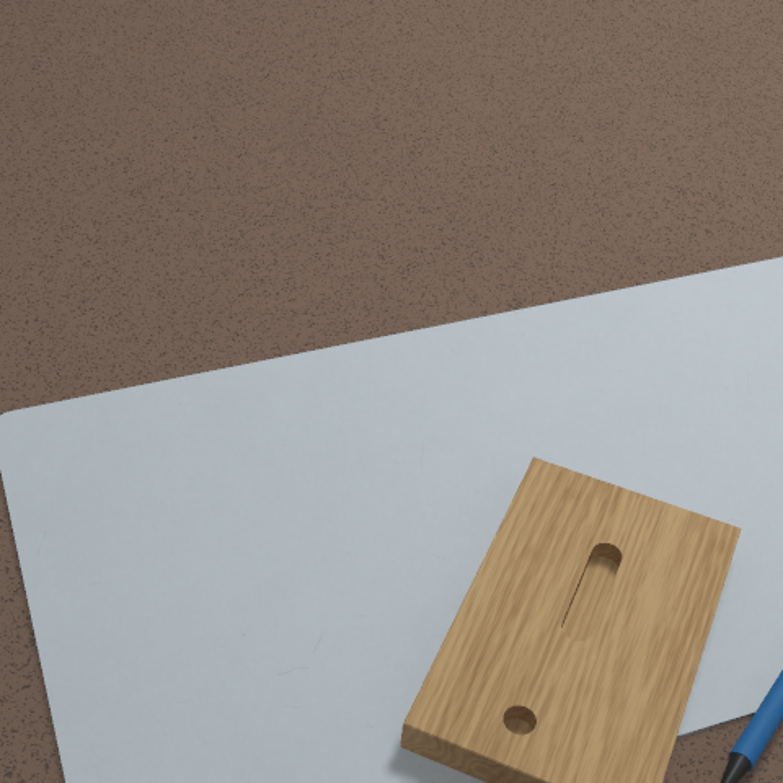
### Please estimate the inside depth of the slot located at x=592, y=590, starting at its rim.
approximately 9 mm

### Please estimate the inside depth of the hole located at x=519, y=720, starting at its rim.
approximately 9 mm

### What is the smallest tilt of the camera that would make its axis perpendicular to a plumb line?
approximately 44°

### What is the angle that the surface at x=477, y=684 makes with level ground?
approximately 0°

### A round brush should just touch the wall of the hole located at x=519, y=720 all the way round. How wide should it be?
approximately 13 mm

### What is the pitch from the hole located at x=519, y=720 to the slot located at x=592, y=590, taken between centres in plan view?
approximately 71 mm

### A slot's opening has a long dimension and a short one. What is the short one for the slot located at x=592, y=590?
approximately 13 mm

